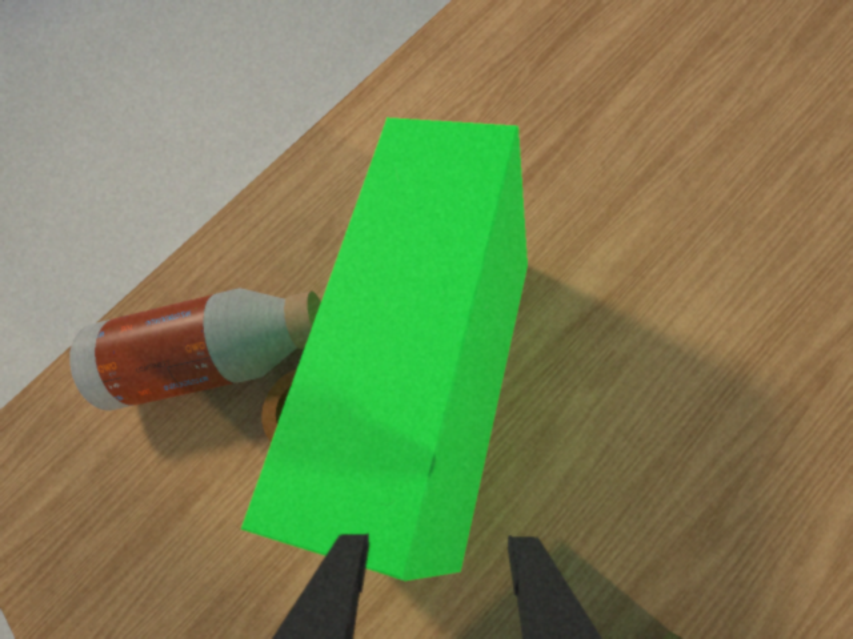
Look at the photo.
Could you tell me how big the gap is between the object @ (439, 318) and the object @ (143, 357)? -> 4.2 centimetres
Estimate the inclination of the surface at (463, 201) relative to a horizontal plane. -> 0 degrees
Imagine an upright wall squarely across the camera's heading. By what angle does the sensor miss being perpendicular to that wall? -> 26 degrees
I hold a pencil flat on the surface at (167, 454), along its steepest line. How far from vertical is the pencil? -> 90 degrees
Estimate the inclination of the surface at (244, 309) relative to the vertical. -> 62 degrees
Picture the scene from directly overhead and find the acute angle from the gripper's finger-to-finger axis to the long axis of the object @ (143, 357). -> 10 degrees
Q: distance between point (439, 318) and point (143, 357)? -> 18.4 centimetres
